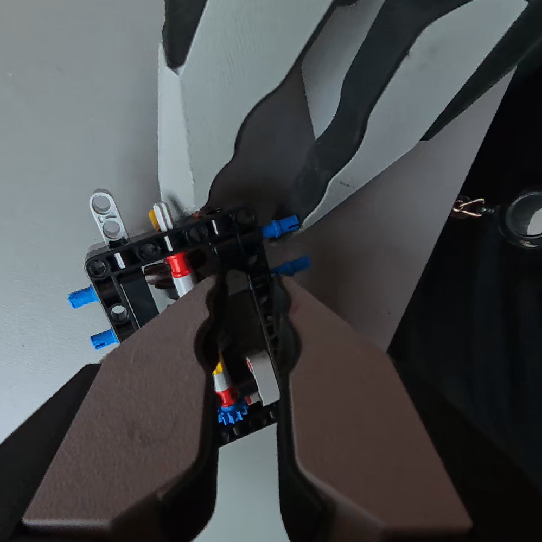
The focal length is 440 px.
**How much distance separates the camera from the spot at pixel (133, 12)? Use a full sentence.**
From the viewpoint of this photo, the spot at pixel (133, 12) is 16.5 cm away.

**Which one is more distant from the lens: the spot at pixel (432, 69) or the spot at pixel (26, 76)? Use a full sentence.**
Ranking the spot at pixel (432, 69) and the spot at pixel (26, 76) by depth, the farther comes out as the spot at pixel (26, 76).

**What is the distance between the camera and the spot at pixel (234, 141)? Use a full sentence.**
The distance between the camera and the spot at pixel (234, 141) comes out to 12.1 cm.

